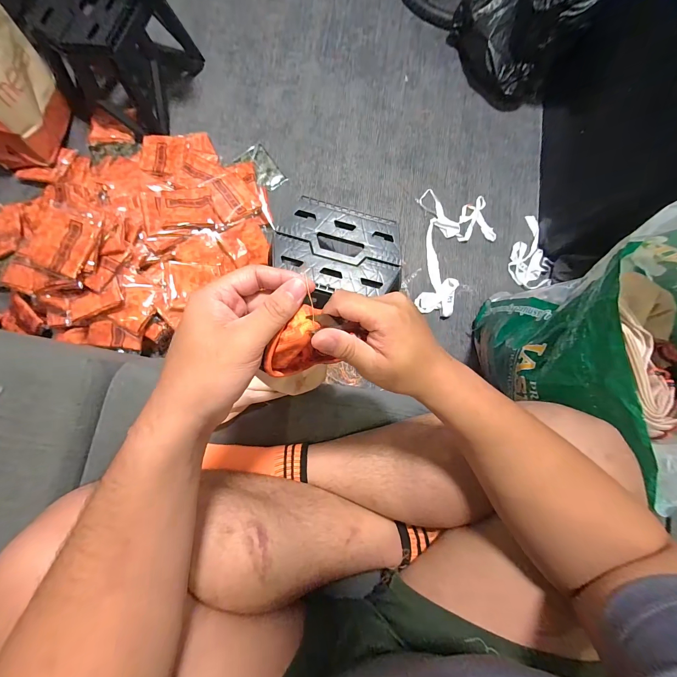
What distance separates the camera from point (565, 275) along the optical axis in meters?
0.86

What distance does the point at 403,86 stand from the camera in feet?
3.23

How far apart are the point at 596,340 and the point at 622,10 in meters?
1.07

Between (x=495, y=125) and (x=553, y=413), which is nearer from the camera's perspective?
(x=553, y=413)

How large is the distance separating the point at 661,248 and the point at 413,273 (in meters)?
0.52

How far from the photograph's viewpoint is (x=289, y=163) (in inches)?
36.00

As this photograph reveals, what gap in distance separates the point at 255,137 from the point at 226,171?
16.1cm

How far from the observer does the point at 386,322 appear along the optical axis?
0.24 meters

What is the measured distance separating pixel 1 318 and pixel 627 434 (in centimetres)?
128.0

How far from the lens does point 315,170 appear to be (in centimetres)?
92.1

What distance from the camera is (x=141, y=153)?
2.771ft

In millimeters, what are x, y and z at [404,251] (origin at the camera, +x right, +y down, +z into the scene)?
(197, -259, 910)

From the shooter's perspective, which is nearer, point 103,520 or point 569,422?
point 103,520

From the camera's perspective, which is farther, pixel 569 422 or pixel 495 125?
pixel 495 125

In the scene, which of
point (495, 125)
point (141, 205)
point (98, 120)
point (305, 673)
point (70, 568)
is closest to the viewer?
point (70, 568)

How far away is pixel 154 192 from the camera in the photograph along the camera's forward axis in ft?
2.61

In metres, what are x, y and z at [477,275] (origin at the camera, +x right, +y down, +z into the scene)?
(0.415, -0.188, 0.914)

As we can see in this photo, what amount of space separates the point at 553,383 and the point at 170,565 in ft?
1.51

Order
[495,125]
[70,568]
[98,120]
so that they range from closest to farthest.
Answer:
[70,568]
[98,120]
[495,125]

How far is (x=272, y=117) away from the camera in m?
0.94

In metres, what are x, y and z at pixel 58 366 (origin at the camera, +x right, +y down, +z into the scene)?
(-0.400, 0.040, 0.436)

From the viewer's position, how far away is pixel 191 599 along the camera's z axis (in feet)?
0.88

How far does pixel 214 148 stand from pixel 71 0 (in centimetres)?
38.8
